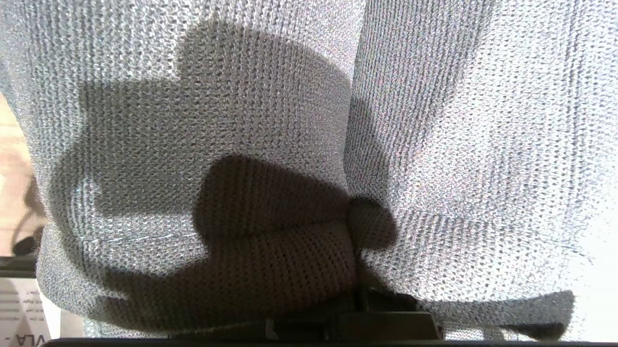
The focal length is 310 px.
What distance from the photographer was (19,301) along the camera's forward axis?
0.334 m

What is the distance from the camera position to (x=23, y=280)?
333 mm

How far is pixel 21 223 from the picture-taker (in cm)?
58.1
